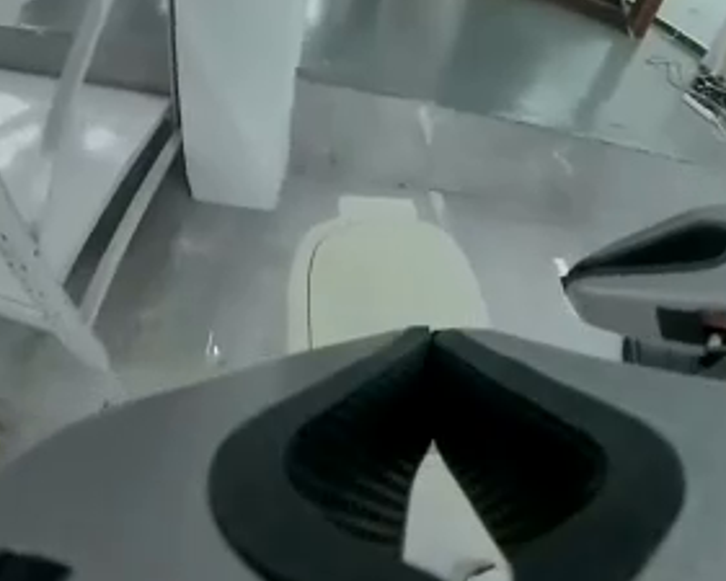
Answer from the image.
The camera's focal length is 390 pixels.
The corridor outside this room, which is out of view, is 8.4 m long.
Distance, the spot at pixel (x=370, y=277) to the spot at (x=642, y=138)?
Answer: 118.8 cm
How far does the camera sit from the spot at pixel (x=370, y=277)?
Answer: 44.2 cm
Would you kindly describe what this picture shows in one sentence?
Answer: A grey and black gripper is seen in the foreground above a shiny grey floor, with a pale rounded object ahead of it, a white pillar behind and a white frame on the left.
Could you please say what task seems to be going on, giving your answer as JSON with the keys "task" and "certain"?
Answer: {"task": "possibly approaching or handling the pale rounded object in front of the gripper", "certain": false}
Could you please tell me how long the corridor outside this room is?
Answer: It is 8.4 m long.
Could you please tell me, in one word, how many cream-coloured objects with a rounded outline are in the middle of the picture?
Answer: One
